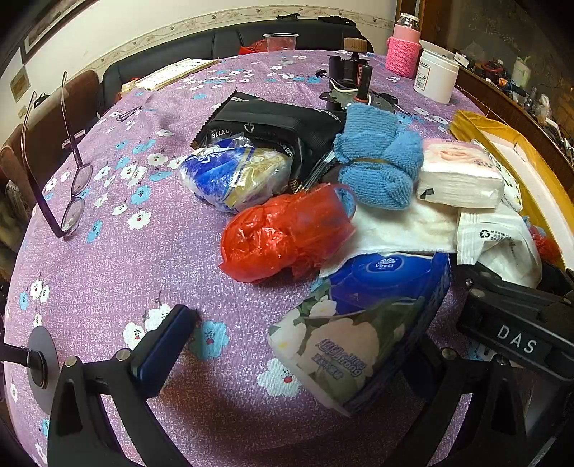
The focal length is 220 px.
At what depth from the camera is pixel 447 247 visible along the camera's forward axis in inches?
4.41

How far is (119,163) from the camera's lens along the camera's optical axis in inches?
7.41

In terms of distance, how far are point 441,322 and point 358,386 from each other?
91mm

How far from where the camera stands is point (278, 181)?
12.6 cm

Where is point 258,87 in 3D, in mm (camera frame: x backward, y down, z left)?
(-277, -236, 43)

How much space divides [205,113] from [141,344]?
0.881 feet

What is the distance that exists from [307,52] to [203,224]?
23.75 inches

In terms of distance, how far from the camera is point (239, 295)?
118 millimetres

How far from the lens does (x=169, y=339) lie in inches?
3.20

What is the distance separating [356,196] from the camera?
11.8 cm

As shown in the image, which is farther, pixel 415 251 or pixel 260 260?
pixel 415 251

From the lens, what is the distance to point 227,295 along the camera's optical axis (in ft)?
0.39

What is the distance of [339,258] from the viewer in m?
0.12

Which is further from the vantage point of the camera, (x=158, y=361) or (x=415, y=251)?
(x=415, y=251)

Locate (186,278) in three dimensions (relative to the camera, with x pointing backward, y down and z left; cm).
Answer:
(-12.2, 2.2, 6.0)

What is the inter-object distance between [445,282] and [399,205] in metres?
0.05

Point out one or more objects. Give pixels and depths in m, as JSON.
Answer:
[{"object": "blue floral tissue pack", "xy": [359, 323], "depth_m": 0.068}, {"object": "purple flowered bench", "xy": [144, 259], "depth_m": 0.129}, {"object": "blue knitted cloth", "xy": [377, 158], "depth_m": 0.099}, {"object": "red plastic bag", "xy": [283, 234], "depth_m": 0.091}]

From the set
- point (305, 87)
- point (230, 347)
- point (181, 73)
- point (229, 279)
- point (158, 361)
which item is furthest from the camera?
point (181, 73)
